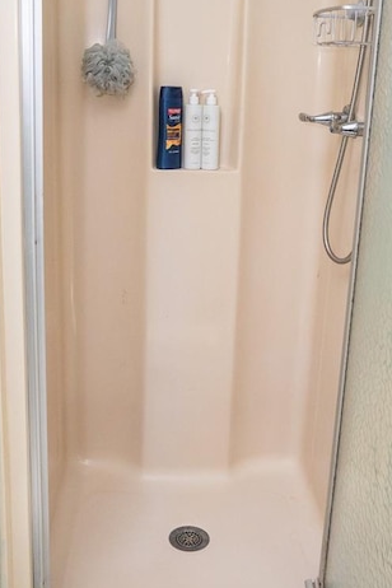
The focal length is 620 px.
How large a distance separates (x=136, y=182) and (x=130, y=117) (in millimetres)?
191

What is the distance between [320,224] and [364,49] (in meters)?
0.58

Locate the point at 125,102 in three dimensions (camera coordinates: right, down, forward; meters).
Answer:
(-0.21, -0.56, 1.75)

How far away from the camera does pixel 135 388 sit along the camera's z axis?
2004 millimetres

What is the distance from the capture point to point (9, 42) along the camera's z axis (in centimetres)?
106

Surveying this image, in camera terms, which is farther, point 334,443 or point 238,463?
point 238,463

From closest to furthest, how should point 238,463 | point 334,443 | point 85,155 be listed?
point 334,443
point 85,155
point 238,463

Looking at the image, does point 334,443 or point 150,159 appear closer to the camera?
point 334,443

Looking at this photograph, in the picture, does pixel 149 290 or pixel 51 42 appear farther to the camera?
pixel 149 290

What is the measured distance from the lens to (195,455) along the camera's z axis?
6.79ft

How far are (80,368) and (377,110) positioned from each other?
1221mm

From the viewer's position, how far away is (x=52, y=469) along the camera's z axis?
1.78 meters

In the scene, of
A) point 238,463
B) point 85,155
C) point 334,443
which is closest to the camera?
point 334,443

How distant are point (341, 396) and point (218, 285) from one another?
23.5 inches

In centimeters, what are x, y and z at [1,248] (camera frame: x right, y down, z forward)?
(-37, -9, 117)

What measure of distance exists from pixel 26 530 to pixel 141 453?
0.72m

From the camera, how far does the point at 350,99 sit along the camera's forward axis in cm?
156

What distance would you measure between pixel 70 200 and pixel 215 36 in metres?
0.64

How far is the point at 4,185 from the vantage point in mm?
1135

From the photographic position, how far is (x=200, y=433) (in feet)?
6.73

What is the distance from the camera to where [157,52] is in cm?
173

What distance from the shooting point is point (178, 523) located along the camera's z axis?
1893 mm

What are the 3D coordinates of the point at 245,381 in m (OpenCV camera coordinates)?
(0.16, 0.28, 2.05)
